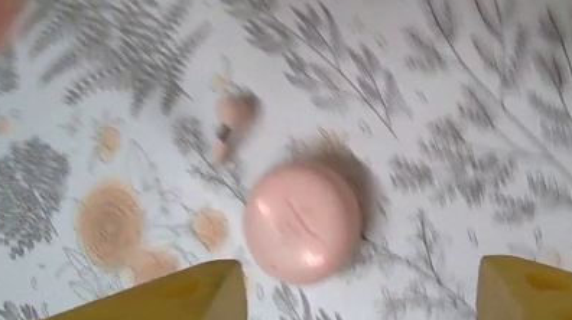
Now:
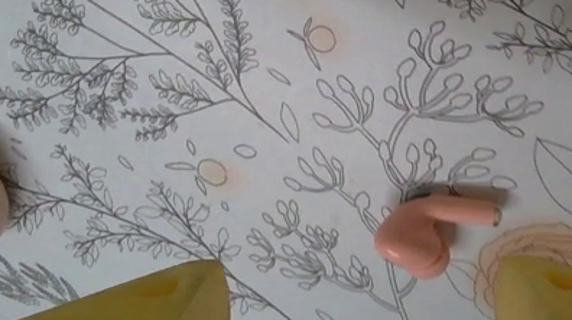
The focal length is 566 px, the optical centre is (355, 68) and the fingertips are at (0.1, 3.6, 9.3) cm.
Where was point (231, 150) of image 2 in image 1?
out of view
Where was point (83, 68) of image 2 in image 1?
[475, 154]
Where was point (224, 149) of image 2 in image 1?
[567, 242]
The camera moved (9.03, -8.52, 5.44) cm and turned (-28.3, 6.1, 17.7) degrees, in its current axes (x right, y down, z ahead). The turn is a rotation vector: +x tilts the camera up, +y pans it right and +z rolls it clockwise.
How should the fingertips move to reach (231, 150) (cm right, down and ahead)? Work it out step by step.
In image 1: out of view, so can't triangulate
Estimated depth ≈ 15.6 cm
Right of the camera = (x - centre x) × depth / focal length = (231 - 355) × 15.6 / 566 = -3.4 cm
Down from the camera = (y - centre y) × depth / focal length = (150 - 68) × 15.6 / 566 = 2.3 cm
Offset = (right, down, depth) - fingertips = (-3.4, 2.3, 15.6) - (0.1, 3.6, 9.3) = (-3.5, -1.3, 6.3) cm
Would the fingertips close on that exact spot? no
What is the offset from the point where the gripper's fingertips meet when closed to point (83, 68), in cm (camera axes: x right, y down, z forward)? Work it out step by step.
In image 1: (475, 154)
Lens distortion: small
With the camera's turn undone = (475, 154) rotated by (28.3, -6.1, -17.7) degrees = (395, -163)
Disparity in x = 395 - 83 = 312 px
Pixels from centre = 395 - 355 = 40 px
Depth = (focal length × move right - pixels from centre × move ahead) / disparity = (566 × 9.03 - 40 × 5.44) / 312 = (5110.98 - 217.6) / 312 = 4893.38 / 312 = 15.7 cm
Right of the camera = (x - centre x) × depth / focal length = (83 - 355) × 15.7 / 566 = -7.5 cm
Down from the camera = (y - centre y) × depth / focal length = (68 - 68) × 15.7 / 566 = 0.0 cm
Offset = (right, down, depth) - fingertips = (-7.5, 0.0, 15.7) - (0.1, 3.6, 9.3) = (-7.6, -3.6, 6.4) cm
Would the fingertips close on that exact spot? no
